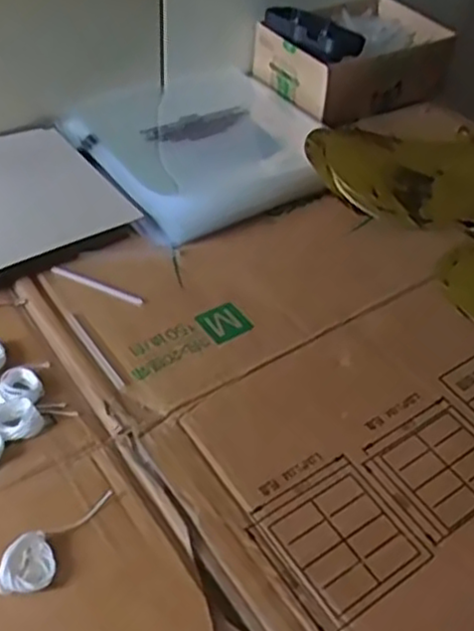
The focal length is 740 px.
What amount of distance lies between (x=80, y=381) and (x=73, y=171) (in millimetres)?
233

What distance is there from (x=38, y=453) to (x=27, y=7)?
414mm

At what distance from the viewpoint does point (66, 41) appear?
68.3cm

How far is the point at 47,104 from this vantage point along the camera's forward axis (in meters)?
0.701

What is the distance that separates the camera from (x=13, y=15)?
2.132 feet

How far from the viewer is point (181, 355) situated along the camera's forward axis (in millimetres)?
528

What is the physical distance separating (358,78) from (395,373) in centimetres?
37.4

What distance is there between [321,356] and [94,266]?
0.194 m

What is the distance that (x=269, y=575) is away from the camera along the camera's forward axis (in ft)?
1.387

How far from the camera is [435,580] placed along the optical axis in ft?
1.412

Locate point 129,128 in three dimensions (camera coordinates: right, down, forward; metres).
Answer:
(-0.109, -0.189, 0.737)

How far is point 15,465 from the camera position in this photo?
0.458 m

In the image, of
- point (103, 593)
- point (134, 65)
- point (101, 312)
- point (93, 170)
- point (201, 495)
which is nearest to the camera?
point (103, 593)

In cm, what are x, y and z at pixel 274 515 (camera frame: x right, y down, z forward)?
(2.3, 11.9, 44.8)

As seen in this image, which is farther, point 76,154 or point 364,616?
point 76,154

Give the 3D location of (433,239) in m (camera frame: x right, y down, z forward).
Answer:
(0.175, -0.067, 0.647)

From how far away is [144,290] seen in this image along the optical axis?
1.881ft

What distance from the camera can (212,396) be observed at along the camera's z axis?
50.4 cm

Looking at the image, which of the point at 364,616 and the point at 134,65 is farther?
the point at 134,65

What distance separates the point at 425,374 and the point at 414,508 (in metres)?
0.109

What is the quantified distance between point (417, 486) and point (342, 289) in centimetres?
17.8

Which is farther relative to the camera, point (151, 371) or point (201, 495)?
point (151, 371)

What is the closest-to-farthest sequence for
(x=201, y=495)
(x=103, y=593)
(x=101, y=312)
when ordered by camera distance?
(x=103, y=593) < (x=201, y=495) < (x=101, y=312)
